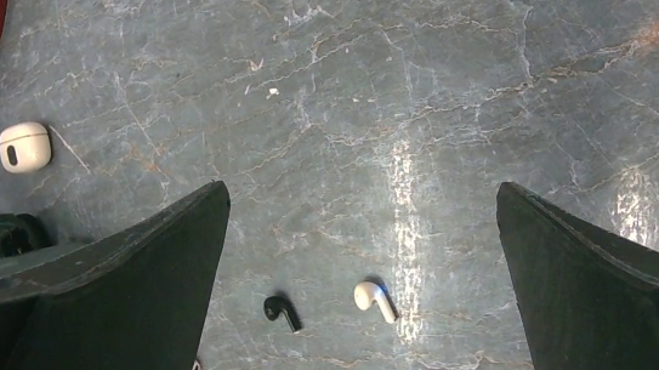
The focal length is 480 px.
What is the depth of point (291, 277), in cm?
33.2
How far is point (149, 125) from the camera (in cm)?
38.5
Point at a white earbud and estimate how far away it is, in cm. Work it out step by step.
Location: (368, 292)
Edges: (354, 290), (392, 308)
Size in pixels = sqrt((392 - 354)**2 + (308 - 290)**2) = 42 px
Actual size ~ 2.7 cm
Distance from the camera = focal length * actual size / size in pixels = 480 * 2.7 / 42 = 30.9 cm
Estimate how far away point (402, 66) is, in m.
0.293
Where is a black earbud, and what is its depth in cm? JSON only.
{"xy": [277, 305], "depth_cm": 32.9}
